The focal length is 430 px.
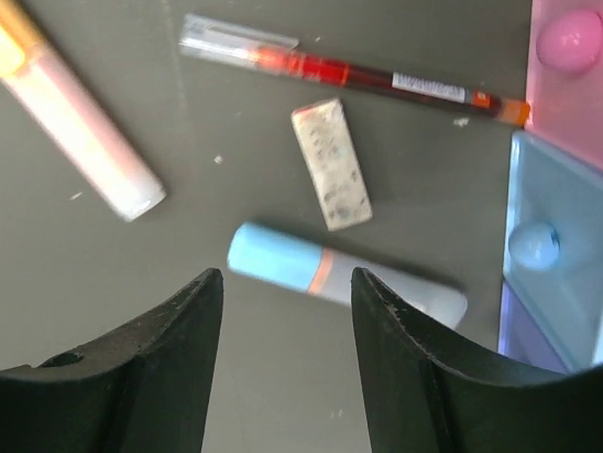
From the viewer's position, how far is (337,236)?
209mm

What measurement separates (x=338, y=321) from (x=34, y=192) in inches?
6.47

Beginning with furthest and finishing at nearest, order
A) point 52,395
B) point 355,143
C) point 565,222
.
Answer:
point 355,143, point 565,222, point 52,395

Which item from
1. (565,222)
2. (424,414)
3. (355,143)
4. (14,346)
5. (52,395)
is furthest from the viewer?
(14,346)

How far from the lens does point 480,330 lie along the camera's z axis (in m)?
0.232

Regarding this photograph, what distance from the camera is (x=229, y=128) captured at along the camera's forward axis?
18.7 centimetres

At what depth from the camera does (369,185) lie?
198 mm

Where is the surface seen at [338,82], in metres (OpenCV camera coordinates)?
(0.015, -0.057, 0.171)

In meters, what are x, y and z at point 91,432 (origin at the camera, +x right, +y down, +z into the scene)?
(-0.026, 0.026, 0.054)

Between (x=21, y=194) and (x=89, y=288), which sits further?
(x=89, y=288)

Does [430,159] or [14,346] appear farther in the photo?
[14,346]

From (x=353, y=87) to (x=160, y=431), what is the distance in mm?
140

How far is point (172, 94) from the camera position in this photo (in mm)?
181

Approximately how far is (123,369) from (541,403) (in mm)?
59

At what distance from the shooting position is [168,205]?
204 millimetres

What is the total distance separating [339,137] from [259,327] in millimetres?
114

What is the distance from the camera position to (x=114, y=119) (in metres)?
0.186

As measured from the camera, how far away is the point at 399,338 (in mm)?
89

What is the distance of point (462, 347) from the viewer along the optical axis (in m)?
0.084

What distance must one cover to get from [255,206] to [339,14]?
0.294 ft

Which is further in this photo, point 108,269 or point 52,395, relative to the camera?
point 108,269

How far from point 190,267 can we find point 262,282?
0.122 ft

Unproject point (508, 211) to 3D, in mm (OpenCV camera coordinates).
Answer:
(95, -7, 198)
